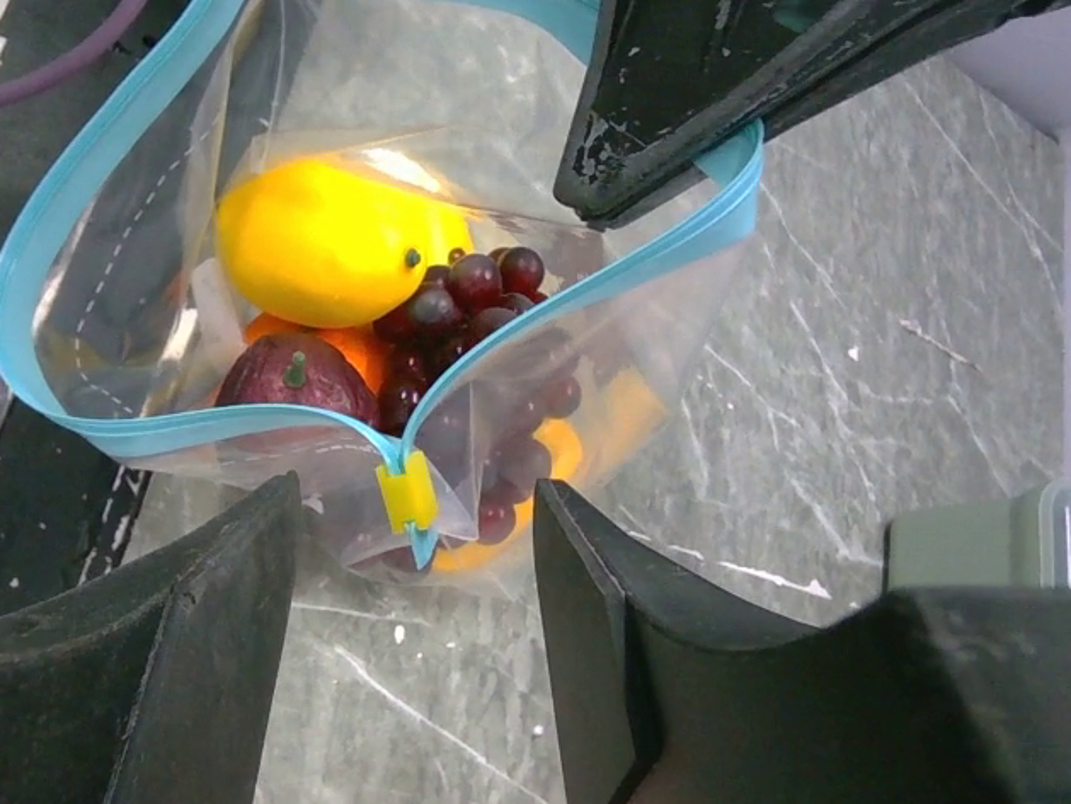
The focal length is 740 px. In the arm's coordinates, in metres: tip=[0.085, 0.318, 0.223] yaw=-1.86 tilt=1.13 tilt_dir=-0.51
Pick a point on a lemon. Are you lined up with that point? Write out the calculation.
Lemon: pixel (329, 237)
Spot straight below the gripper: (412, 499)
Error right in the image ≈ 0.003 m
Error up in the image ≈ 0.095 m
Image right, in the arm's axes = (cos(yaw), sin(yaw)) = (cos(-1.86), sin(-1.86)) = (-0.285, -0.958)
Image up, in the arm's axes = (-sin(yaw), cos(yaw)) = (0.958, -0.285)
Move = error right × image right + error up × image up = 0.003 × (-0.285, -0.958) + 0.095 × (0.958, -0.285) = (0.090, -0.030) m
New position = tip + move = (0.085, 0.318) + (0.090, -0.030) = (0.175, 0.288) m
Length of the move = √(0.090² + (-0.030)²) = 0.095 m
Lined up (within 0.02 m)? 0.095 ≥ 0.02, so no
